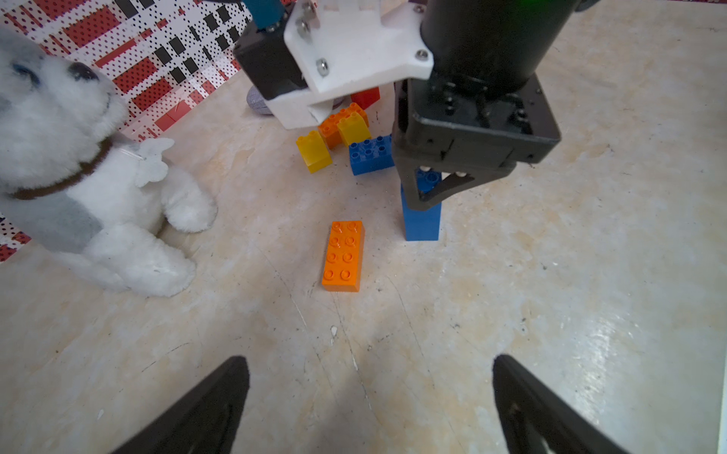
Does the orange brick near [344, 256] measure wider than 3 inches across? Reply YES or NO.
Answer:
NO
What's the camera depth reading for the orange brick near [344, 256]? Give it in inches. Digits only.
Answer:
9
